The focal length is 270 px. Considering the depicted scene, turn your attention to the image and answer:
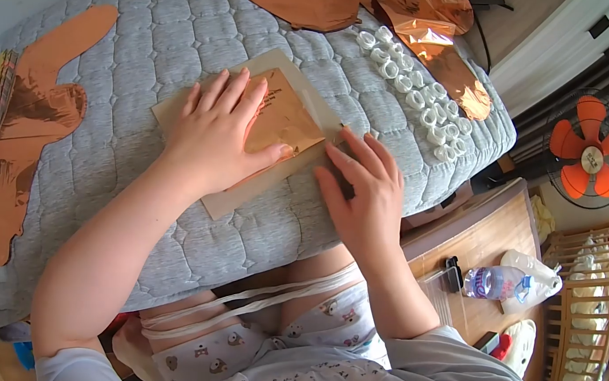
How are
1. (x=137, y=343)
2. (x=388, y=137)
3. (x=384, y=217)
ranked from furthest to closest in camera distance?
1. (x=137, y=343)
2. (x=388, y=137)
3. (x=384, y=217)

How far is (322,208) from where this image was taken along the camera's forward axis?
12.36 inches

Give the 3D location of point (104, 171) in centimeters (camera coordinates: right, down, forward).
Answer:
(-23.6, -2.0, 25.9)

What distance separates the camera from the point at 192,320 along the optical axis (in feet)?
1.414

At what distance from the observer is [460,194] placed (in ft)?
3.385

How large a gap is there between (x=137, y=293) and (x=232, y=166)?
19.6 centimetres

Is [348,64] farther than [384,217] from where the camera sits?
Yes

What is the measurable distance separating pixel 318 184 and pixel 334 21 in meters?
0.271

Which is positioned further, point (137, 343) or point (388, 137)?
point (137, 343)

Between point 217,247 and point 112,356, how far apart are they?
51.4cm

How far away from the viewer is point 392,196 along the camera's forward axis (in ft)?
0.948

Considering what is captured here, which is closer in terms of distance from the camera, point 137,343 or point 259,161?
point 259,161

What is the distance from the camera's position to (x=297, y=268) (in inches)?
23.52

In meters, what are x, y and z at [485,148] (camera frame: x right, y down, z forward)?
(0.323, -0.069, 0.401)

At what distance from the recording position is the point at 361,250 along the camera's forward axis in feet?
0.954

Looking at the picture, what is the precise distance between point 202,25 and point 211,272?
34.8 centimetres

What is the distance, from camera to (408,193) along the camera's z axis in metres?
0.356

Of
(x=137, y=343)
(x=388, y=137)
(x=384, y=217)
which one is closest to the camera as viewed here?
(x=384, y=217)

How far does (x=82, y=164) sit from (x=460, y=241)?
92.9 cm

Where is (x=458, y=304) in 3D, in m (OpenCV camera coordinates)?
(0.476, 0.347, 0.683)

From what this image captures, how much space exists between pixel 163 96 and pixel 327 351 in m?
0.491

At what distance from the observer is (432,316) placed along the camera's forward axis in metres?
0.354

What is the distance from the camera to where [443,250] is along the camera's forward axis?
722mm
